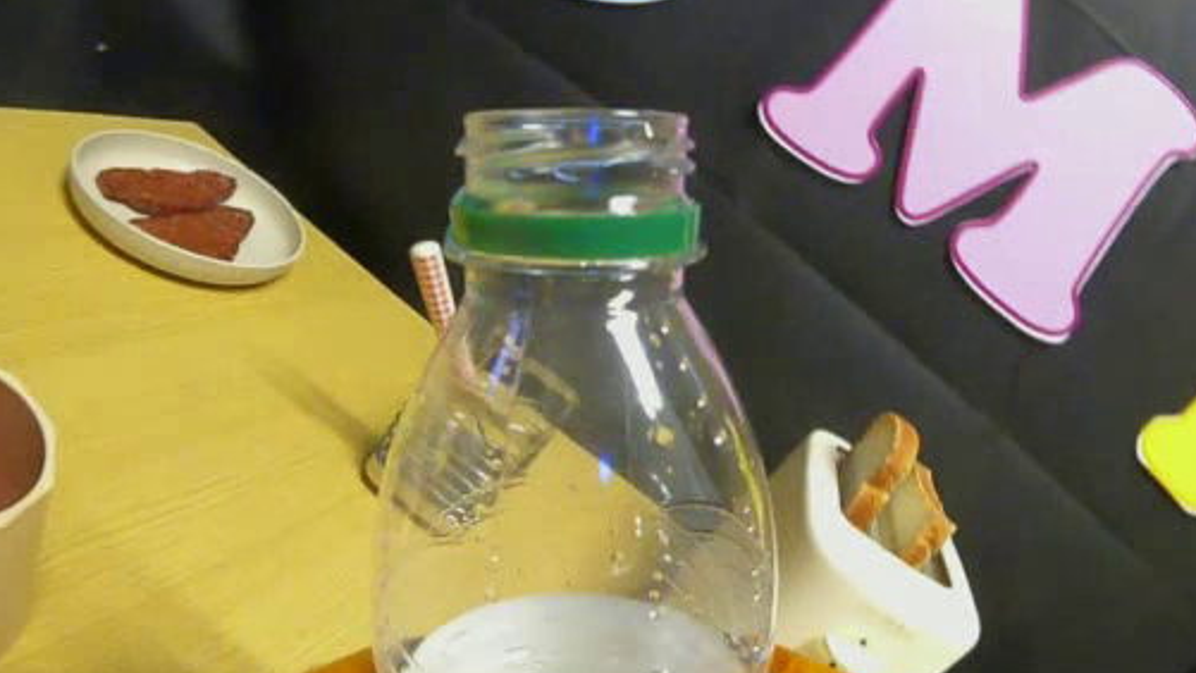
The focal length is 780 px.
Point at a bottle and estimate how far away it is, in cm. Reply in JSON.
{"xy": [576, 511], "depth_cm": 9.2}
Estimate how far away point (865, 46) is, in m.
0.607
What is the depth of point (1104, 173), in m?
0.576
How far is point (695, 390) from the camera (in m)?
0.097
